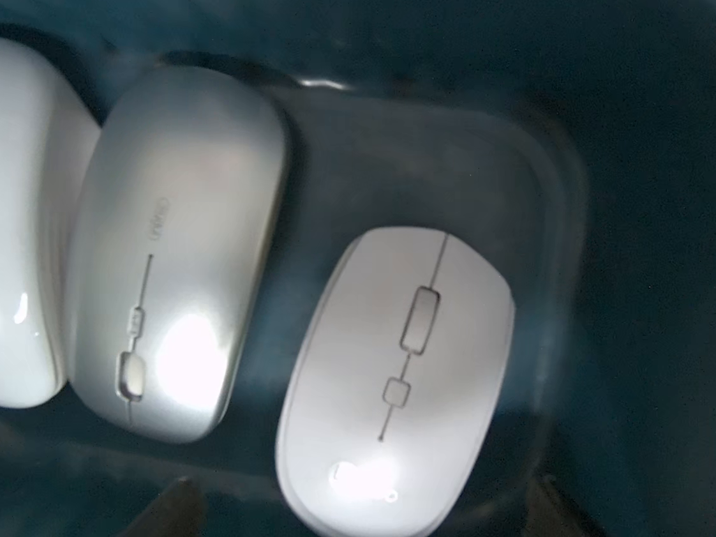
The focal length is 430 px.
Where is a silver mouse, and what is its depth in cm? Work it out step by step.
Location: (182, 186)
Endpoints: (122, 426), (212, 71)
Size in the image = √((212 - 122)² + (426 - 71)²) = 366 px
Real size ≈ 10.2 cm
Depth = focal length × real size / size in the image = 430 × 10.2 / 366 = 12.0 cm
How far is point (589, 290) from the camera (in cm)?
13.9
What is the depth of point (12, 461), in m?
0.161
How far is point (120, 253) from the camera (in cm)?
12.0
